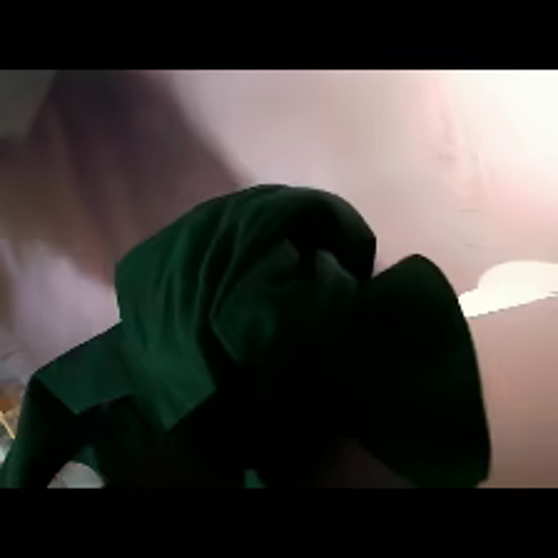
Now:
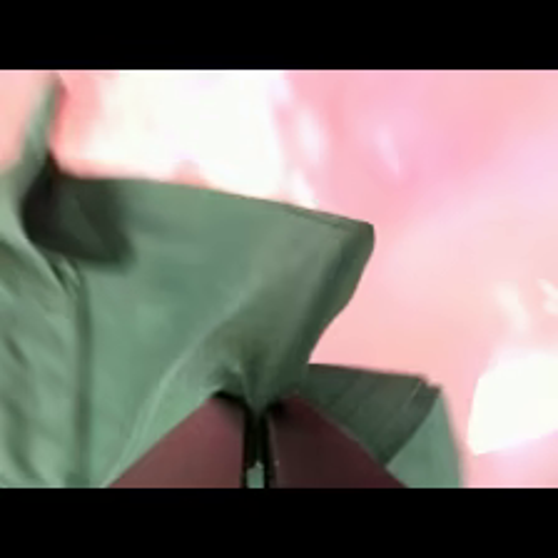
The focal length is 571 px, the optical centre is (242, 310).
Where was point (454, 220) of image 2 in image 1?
out of view
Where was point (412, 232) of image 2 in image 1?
out of view
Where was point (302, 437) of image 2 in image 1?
on the gripper
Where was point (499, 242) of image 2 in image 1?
out of view
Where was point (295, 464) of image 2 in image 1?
on the gripper
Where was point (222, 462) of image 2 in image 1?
on the gripper
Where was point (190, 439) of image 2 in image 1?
on the gripper
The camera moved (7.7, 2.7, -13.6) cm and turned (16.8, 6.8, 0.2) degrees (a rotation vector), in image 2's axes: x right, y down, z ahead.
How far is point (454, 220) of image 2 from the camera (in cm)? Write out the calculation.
Match in image 1: out of view, so can't triangulate
Estimated depth ≈ 27.0 cm
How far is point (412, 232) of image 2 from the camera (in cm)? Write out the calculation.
Match in image 1: out of view, so can't triangulate
Estimated depth ≈ 28.1 cm
